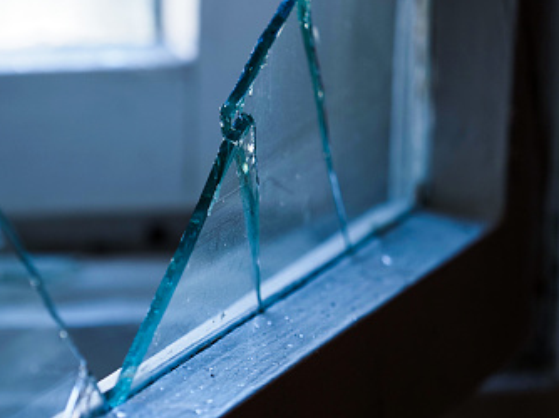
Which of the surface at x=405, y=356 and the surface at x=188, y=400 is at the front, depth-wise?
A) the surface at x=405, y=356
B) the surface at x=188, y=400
B
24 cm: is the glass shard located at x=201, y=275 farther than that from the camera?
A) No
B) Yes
B
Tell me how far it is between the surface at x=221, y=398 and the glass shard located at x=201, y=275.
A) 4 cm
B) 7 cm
A
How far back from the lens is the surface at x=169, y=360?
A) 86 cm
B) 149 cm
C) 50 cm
C
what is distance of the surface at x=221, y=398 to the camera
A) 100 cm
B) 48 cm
B
